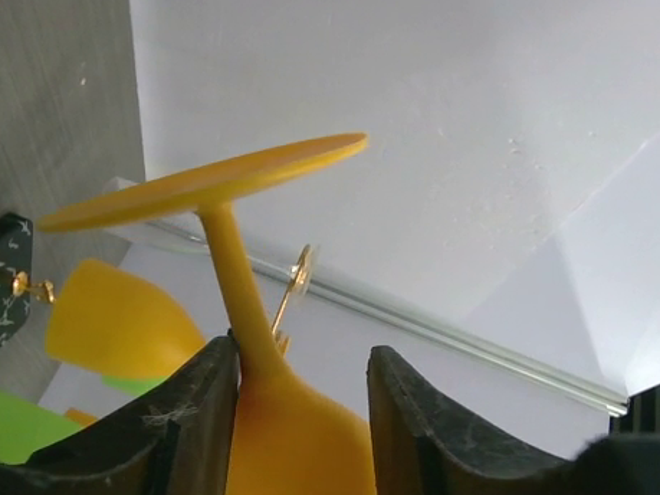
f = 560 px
Distance from the surface at (x=509, y=118) to the surface at (x=2, y=216)?
around 21.0 in

Distance from the surface at (x=127, y=335) to the surface at (x=590, y=17)?
around 19.2 in

Distance from the surface at (x=472, y=394) to the surface at (x=447, y=25)?
around 26.2 in

How far is the surface at (x=472, y=394) beyond the surface at (x=447, y=25) as seen from the camera?
around 17.0 in

